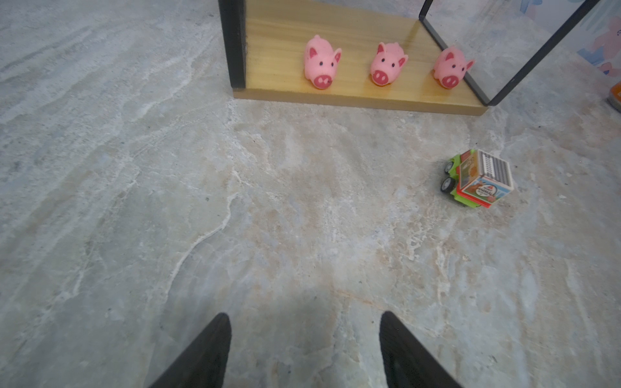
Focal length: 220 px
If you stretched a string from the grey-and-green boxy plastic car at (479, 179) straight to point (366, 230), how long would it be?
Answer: 89 millimetres.
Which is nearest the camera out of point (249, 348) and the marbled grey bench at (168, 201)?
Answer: Point (249, 348).
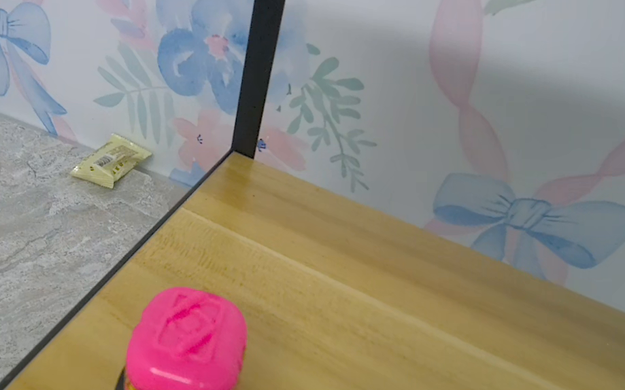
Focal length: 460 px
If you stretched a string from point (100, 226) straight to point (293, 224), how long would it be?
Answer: 282 millimetres.
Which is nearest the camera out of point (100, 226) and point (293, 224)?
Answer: Point (293, 224).
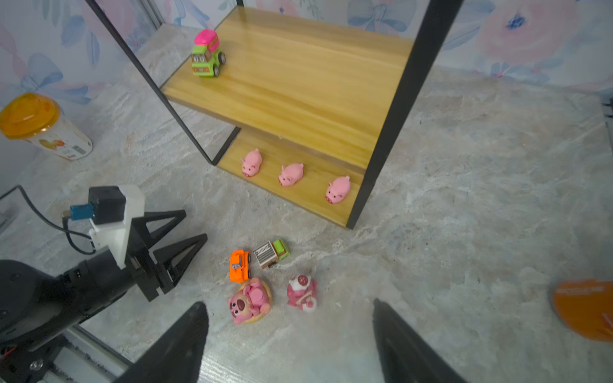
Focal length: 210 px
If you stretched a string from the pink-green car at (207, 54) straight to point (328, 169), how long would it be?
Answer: 250 millimetres.
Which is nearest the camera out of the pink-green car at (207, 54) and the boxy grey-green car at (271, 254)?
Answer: The pink-green car.
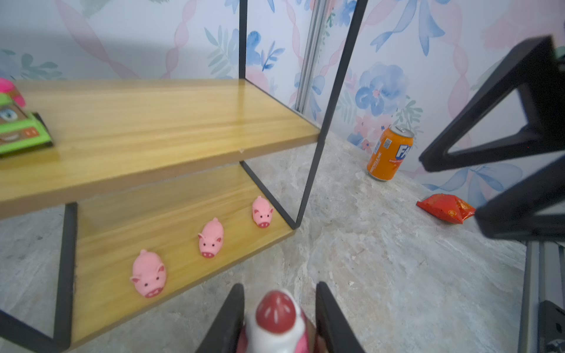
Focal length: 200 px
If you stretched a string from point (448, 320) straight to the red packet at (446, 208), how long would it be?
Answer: 216 millimetres.
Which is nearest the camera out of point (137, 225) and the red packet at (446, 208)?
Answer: Point (137, 225).
